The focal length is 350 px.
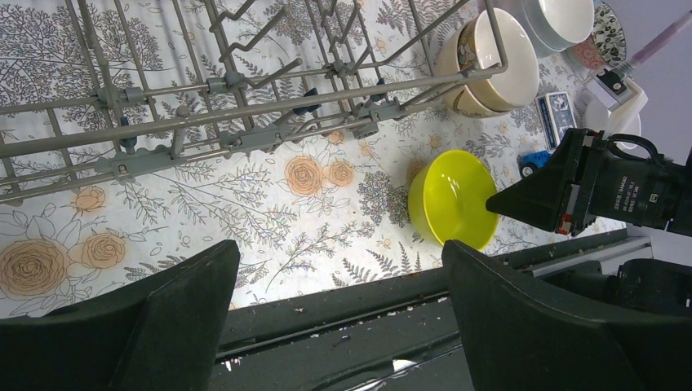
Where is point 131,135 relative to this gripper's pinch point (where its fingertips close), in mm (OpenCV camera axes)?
(-99, -49, 14)

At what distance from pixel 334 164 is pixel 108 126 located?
0.644 feet

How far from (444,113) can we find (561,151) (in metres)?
0.159

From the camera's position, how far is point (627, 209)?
12.01 inches

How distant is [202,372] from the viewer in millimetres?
111

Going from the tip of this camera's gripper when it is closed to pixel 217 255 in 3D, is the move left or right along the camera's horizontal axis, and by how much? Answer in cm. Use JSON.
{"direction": "left", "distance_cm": 4.4}

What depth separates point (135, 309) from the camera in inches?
2.99

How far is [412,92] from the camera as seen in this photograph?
429mm

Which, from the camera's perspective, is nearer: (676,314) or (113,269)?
(113,269)

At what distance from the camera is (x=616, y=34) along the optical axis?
2.019ft

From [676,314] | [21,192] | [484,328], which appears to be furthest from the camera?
[676,314]

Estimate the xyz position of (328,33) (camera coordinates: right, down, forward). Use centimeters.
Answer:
(-2.0, -17.6, 37.0)

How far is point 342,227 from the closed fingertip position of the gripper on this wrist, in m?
0.208

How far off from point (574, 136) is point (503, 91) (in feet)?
0.429

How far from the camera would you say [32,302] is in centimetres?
23.5

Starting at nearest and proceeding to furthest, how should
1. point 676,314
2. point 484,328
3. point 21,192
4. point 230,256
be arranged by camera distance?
point 484,328 → point 230,256 → point 21,192 → point 676,314

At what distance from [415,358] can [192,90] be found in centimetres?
34.7

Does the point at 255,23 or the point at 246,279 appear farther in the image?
the point at 255,23

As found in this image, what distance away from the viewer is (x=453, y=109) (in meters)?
0.427

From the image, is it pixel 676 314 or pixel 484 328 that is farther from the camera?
pixel 676 314

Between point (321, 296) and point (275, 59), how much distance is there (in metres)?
0.238

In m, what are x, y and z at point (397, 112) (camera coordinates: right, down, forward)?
(0.042, -0.074, 0.297)

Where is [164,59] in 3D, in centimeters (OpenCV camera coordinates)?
(-15.5, -11.8, 29.5)

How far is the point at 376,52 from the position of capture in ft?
1.343

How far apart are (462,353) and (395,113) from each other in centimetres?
29.3

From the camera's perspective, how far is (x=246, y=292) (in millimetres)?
303

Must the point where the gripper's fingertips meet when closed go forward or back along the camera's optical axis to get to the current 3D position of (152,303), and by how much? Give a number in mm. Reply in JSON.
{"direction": "back", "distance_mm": 67}
